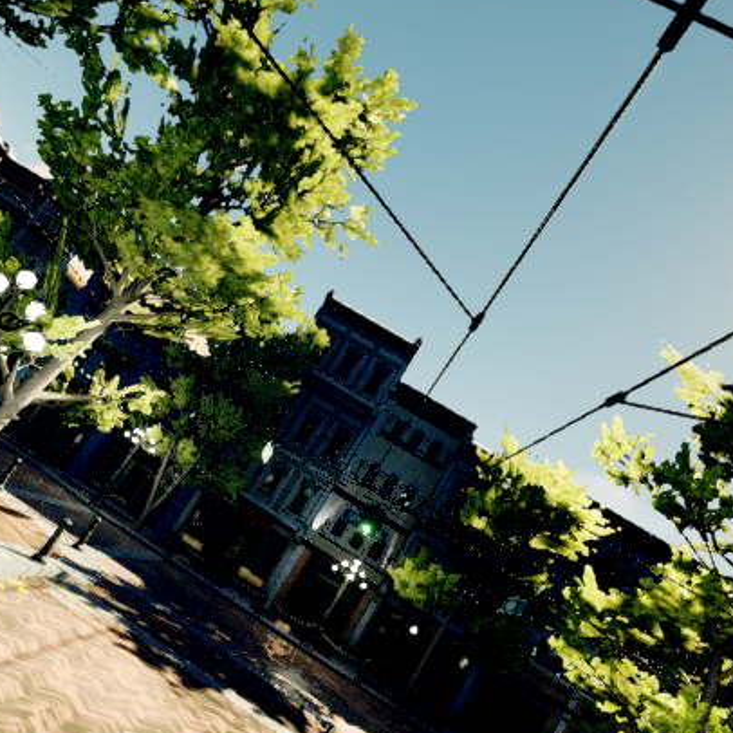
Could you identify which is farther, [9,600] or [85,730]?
[9,600]

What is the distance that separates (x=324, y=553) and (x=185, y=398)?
367 inches

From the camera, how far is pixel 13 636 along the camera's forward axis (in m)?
6.48

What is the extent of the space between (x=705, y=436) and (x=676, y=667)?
1352 centimetres

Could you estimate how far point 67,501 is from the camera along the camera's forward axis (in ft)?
63.7

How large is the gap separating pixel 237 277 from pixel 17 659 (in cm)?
578

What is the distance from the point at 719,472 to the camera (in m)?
9.13

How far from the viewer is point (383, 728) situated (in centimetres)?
1546

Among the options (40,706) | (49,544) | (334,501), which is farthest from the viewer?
(334,501)

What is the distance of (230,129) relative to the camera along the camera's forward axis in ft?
30.0

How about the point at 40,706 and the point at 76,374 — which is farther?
the point at 76,374

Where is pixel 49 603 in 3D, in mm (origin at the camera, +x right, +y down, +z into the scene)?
(-4967, 3711, 8343)

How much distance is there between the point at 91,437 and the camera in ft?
84.4

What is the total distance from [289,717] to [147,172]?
994 centimetres

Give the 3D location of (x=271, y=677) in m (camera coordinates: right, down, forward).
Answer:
(-2.27, 7.36, 12.89)

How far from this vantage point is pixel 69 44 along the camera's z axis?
241 inches

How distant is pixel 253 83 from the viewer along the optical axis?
8571 millimetres

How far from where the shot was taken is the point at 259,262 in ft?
27.5

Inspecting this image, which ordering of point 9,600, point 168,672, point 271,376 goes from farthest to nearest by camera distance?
point 271,376 → point 168,672 → point 9,600

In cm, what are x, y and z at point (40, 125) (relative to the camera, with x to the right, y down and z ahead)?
(-393, -286, 686)

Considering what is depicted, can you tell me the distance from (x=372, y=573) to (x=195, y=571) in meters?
8.10

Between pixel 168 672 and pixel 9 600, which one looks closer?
pixel 9 600

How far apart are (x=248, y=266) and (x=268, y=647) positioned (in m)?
12.7
